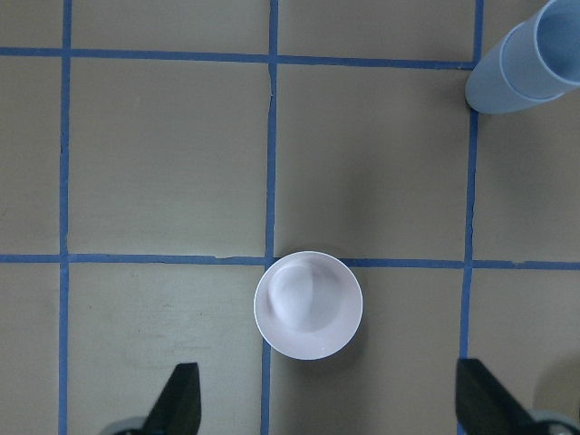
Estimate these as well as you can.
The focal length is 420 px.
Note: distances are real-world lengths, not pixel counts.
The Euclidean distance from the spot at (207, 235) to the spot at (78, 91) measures 22.1 cm.
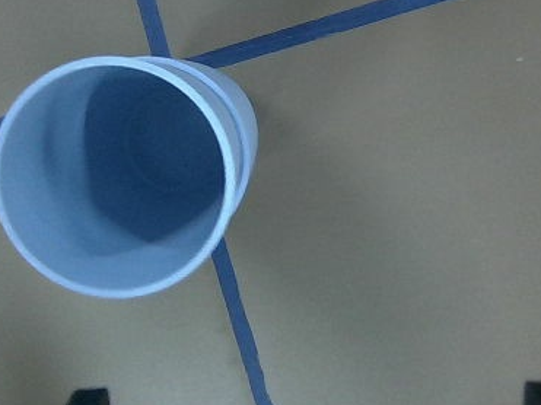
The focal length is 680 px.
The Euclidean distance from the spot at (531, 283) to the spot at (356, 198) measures 10.2 cm.
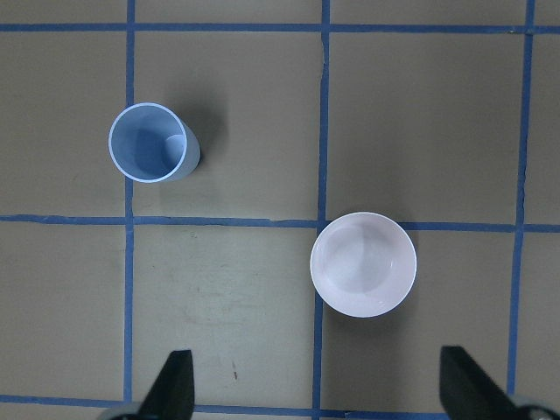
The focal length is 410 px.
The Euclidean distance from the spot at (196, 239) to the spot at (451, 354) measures 40.2 cm.
